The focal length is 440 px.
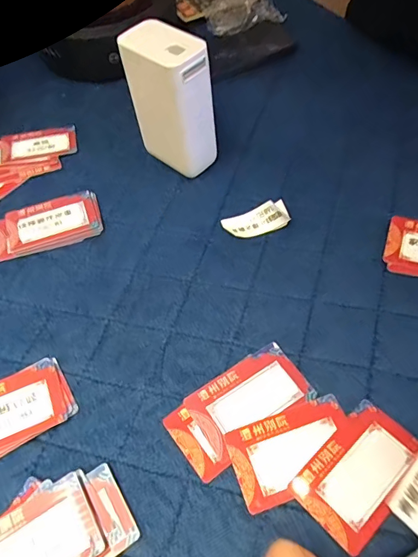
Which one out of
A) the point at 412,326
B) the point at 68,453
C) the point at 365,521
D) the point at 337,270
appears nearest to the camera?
the point at 365,521

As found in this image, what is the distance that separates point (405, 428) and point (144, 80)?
1.163 ft

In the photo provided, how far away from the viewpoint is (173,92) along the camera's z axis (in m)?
0.38

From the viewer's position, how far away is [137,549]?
0.27m

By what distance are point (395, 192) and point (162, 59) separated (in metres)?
0.25

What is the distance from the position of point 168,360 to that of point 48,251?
0.17 metres

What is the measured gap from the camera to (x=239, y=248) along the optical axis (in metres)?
0.41

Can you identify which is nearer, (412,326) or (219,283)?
(412,326)

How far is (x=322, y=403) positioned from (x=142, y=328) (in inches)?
6.08

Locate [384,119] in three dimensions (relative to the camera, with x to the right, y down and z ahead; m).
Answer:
(0.199, -0.180, 0.493)

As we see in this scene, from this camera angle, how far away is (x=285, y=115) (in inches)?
20.14

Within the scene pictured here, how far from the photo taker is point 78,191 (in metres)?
0.46

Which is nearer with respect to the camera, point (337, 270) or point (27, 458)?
point (27, 458)

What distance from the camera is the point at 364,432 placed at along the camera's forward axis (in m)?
0.30

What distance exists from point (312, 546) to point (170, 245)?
26.5 cm

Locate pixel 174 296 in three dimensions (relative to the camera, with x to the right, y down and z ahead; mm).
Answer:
(-30, 16, 381)

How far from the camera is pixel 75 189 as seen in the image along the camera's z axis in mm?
466

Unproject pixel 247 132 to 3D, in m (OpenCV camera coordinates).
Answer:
(0.044, -0.168, 0.499)

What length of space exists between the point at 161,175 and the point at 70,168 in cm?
10.7

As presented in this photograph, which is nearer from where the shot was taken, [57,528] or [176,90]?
[57,528]

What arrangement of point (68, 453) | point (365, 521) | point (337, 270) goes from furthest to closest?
point (337, 270)
point (68, 453)
point (365, 521)

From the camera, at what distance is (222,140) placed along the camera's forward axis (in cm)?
49.2

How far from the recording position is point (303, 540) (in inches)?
10.45
